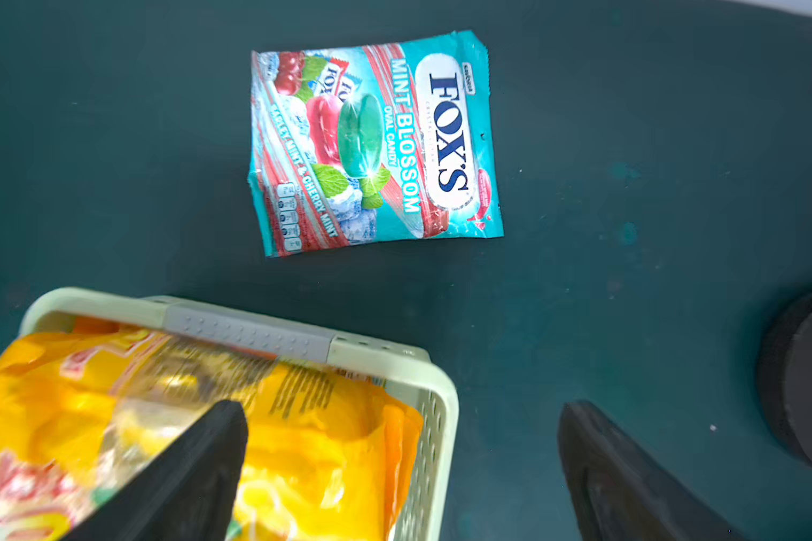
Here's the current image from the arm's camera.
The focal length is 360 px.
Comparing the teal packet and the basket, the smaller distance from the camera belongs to the basket.
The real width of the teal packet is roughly 0.171 metres.
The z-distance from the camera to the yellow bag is 0.142 metres.
